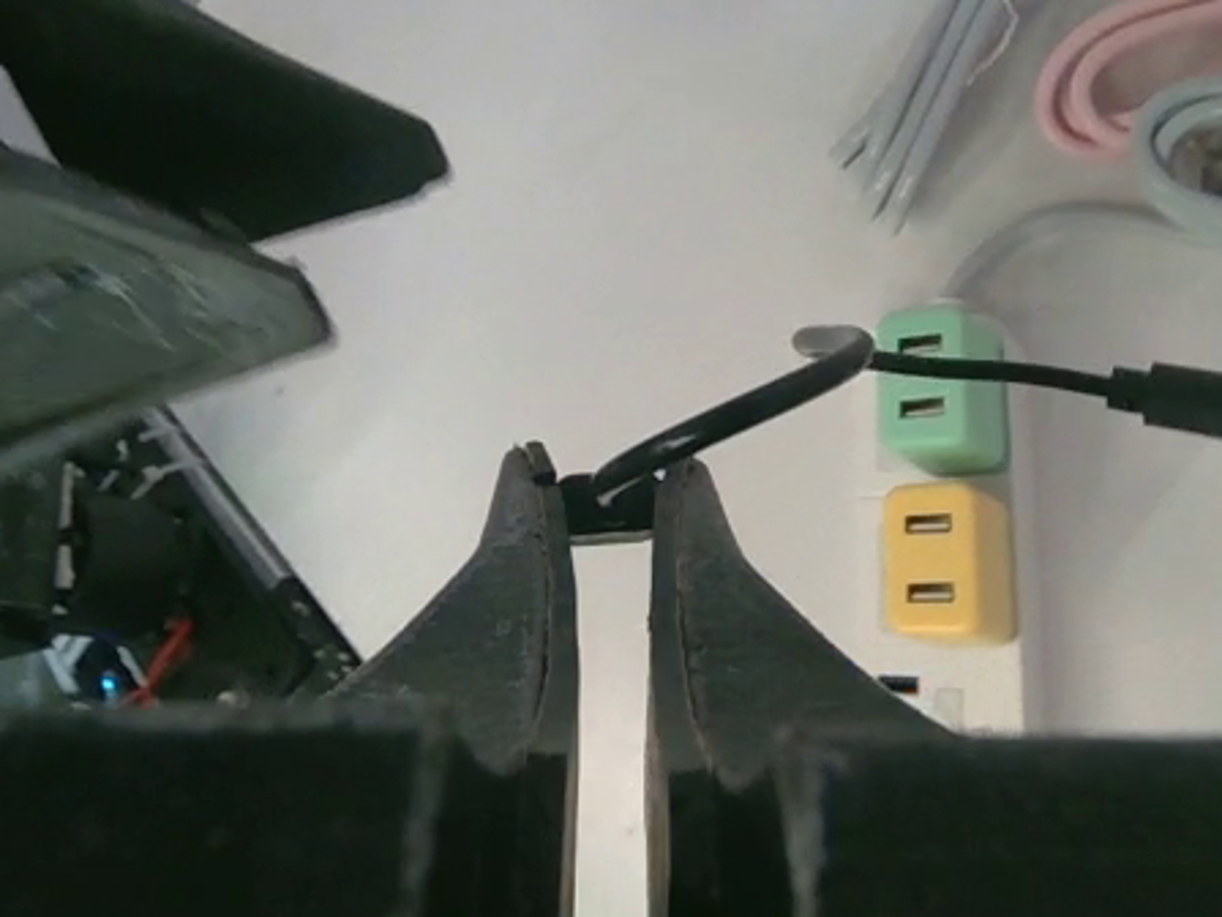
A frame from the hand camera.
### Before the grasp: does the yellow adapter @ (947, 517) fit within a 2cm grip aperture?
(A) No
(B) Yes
(A)

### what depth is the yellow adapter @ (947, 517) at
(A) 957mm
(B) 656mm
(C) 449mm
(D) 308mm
(D)

